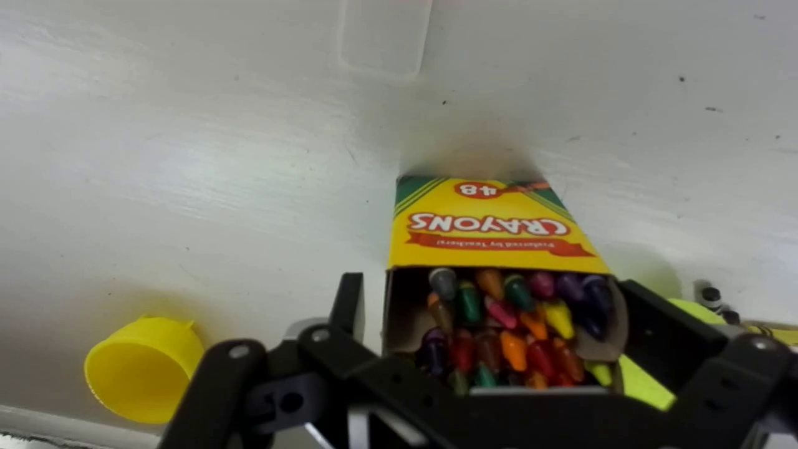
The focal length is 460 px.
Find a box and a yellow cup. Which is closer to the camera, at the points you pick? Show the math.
Box: pixel (492, 241), depth ≈ 16.0 cm
Yellow cup: pixel (144, 370), depth ≈ 24.9 cm
Depths: 16.0 < 24.9
Closer to the camera: box
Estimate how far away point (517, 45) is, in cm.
18.9
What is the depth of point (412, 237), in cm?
16.2
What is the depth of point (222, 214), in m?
0.23
